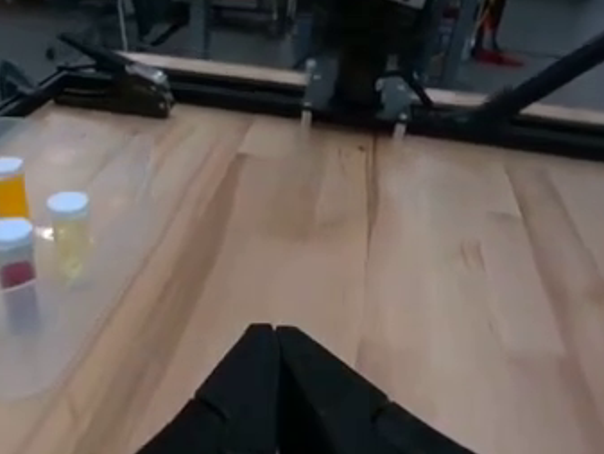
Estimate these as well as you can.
Taking depth into account, what's the distance between the spot at x=583, y=316 and the spot at x=203, y=451? Use a full sentence. Answer: From the spot at x=583, y=316 to the spot at x=203, y=451 it is 17.7 in.
In this image, is the spot at x=289, y=288 over 30 in away from the camera? (Y/N) Answer: N
What's the camera's distance to the spot at x=583, y=316? Use a full sentence. Answer: The estimated depth of the spot at x=583, y=316 from the camera is 17.7 in.
Let me know the depth of the spot at x=203, y=451. Use a full sentence. Answer: The distance from the camera to the spot at x=203, y=451 is 2.3 in.
The spot at x=595, y=198 further away than the spot at x=443, y=270? (Y/N) Answer: Y
What's the 3D distance the spot at x=595, y=198 to the spot at x=289, y=288? Use a full sentence. Answer: Between the spot at x=595, y=198 and the spot at x=289, y=288, the distance is 14.9 in.
Camera-to-spot at x=425, y=182 range? Use a full sentence. Answer: The distance from the camera to the spot at x=425, y=182 is 24.7 in.
